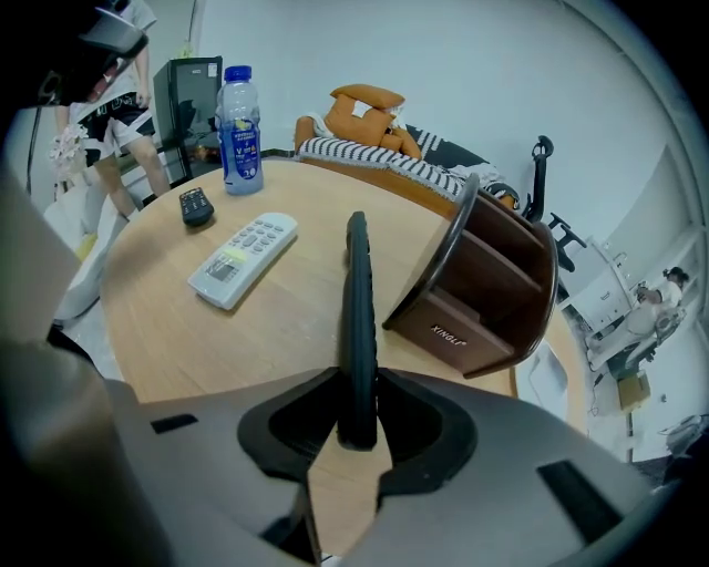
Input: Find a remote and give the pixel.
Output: (357, 311)
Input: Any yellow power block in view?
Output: Nope.
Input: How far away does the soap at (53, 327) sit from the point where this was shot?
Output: Not in this picture.
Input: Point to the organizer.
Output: (482, 289)
